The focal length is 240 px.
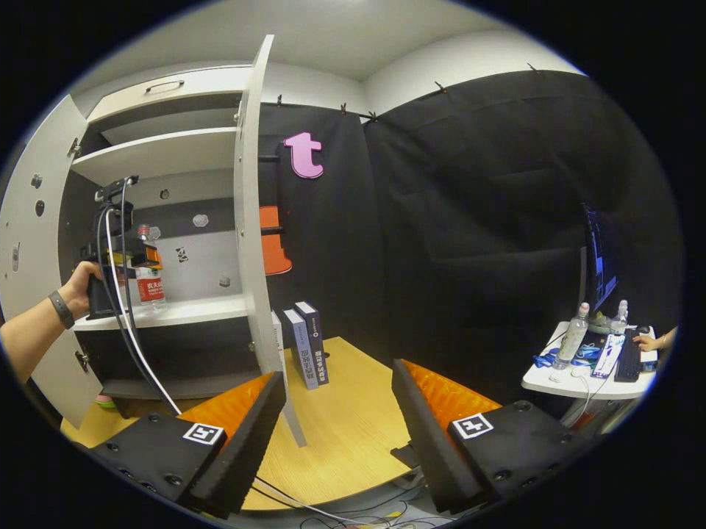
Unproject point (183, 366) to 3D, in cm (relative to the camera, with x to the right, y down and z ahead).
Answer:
(-56.2, 39.1, 56.7)

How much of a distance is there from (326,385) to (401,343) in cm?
65.5

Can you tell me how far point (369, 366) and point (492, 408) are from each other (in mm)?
875

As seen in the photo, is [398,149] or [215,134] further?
[398,149]

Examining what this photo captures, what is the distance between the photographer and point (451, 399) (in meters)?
0.09

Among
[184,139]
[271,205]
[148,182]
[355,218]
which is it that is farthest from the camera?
[355,218]

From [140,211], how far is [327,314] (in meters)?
0.99

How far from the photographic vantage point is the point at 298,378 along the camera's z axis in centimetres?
77.4

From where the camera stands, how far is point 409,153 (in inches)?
43.76

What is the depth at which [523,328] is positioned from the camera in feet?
2.50

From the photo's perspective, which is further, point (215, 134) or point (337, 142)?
point (337, 142)

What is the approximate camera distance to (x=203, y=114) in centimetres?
48.4

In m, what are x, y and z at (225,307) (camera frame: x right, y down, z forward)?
(-0.317, 0.122, 0.515)

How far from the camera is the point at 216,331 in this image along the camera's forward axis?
0.75 metres

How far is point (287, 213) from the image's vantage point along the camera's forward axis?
1044 mm

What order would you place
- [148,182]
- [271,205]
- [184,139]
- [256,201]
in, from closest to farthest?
[256,201] < [184,139] < [148,182] < [271,205]

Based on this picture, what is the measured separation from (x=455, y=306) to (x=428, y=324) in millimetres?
195

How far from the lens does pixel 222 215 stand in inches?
28.54

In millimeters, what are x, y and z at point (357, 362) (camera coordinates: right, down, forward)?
(28, 462, 900)

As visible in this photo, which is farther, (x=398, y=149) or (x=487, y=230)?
(x=398, y=149)

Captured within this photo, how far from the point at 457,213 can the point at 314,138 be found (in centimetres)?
87.2

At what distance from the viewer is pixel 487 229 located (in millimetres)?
864

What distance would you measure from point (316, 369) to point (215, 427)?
0.74m
